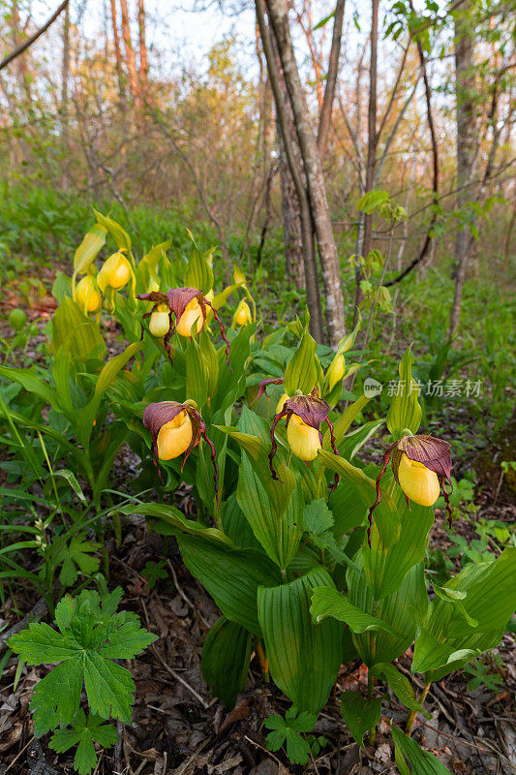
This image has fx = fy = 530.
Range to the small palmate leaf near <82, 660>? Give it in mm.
455
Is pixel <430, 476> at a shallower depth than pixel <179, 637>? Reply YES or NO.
YES
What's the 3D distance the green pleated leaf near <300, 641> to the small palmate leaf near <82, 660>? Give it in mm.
200
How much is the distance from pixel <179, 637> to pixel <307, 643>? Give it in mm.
219
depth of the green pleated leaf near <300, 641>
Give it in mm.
509
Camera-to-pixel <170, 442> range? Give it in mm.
471
